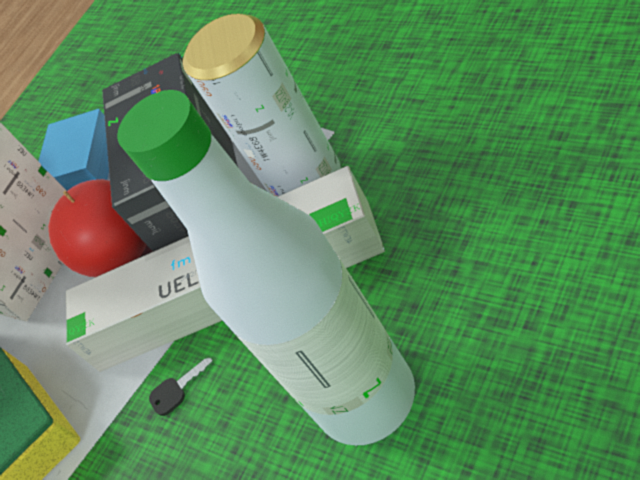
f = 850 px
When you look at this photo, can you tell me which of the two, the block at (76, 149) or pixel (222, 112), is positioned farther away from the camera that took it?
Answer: The block at (76, 149).
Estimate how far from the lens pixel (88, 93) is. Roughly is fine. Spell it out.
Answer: Seventy-seven centimetres.
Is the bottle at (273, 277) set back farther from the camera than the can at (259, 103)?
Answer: No.
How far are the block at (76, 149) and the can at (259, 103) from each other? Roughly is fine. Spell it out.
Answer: Twenty-three centimetres.
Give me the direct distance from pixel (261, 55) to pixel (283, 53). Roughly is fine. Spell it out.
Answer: Twenty-one centimetres.
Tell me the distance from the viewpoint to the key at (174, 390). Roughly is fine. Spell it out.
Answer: Fifty-three centimetres.
